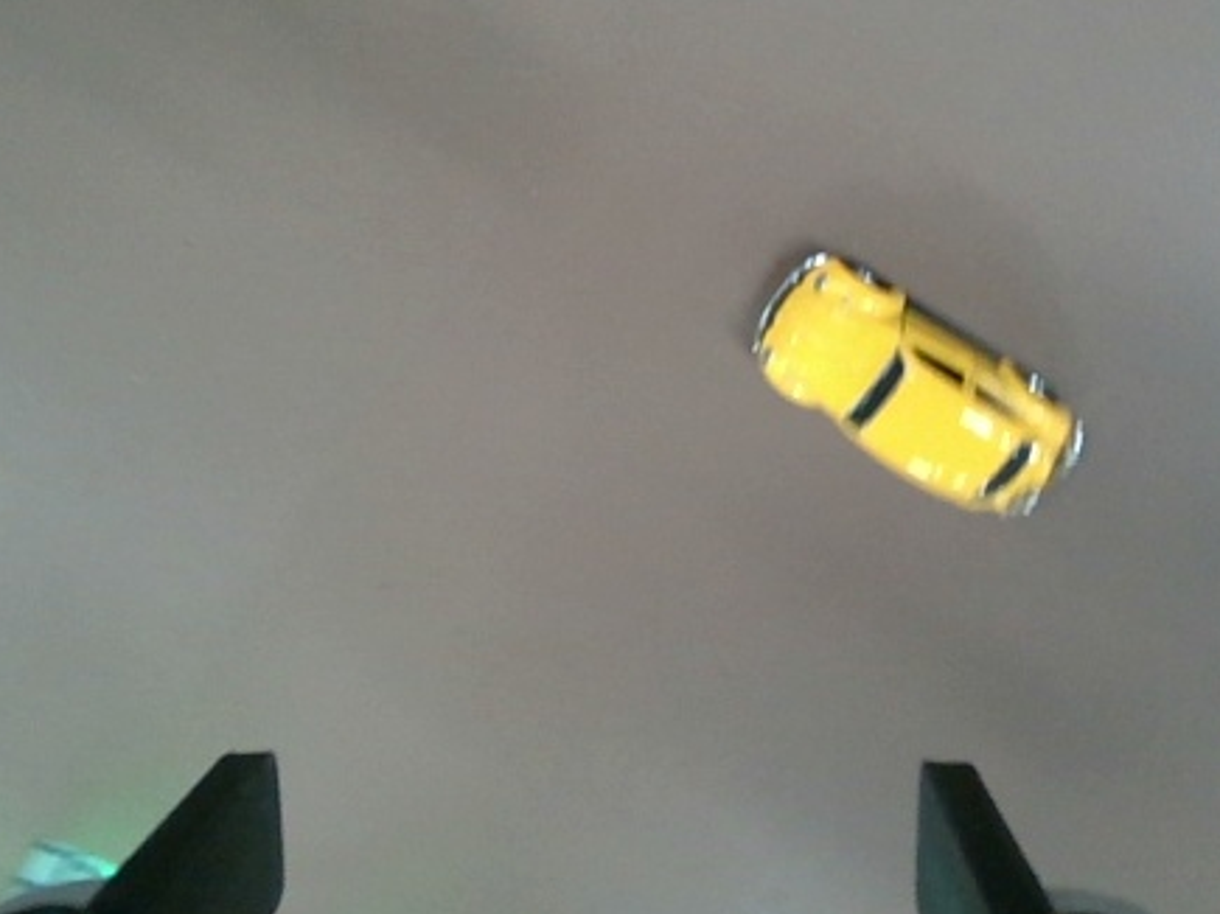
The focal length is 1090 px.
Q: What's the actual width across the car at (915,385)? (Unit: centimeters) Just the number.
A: 4.7
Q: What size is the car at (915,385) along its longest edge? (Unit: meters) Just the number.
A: 0.110
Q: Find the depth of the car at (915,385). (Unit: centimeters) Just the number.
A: 33.7
